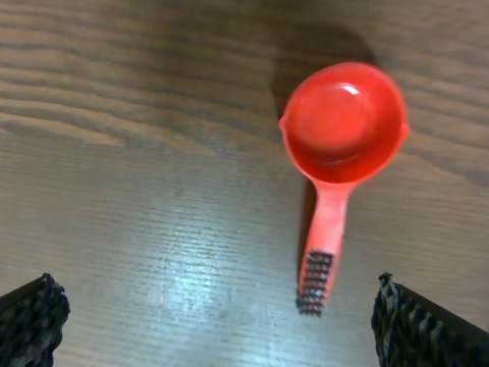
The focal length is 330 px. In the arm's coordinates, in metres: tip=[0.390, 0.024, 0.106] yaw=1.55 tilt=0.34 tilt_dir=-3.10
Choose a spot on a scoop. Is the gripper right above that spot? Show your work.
Scoop: at (343, 123)
Going straight down, the gripper lands at: (225, 214)
Offset right in the image ≈ 0.071 m
Offset up in the image ≈ 0.057 m
Image right, in the arm's axes = (cos(yaw), sin(yaw)) = (cos(1.55), sin(1.55)) = (0.021, 1.000)
Image up, in the arm's axes = (-sin(yaw), cos(yaw)) = (-1.000, 0.021)
Move = offset right × image right + offset up × image up = 0.071 × (0.021, 1.000) + 0.057 × (-1.000, 0.021) = (-0.056, 0.072) m
Goal = tip + move = (0.390, 0.024) + (-0.056, 0.072) = (0.334, 0.096) m
Distance to move = √((-0.056)² + 0.072²) = 0.091 m
Lined up (within 0.02 m)? 0.091 ≥ 0.02, so no
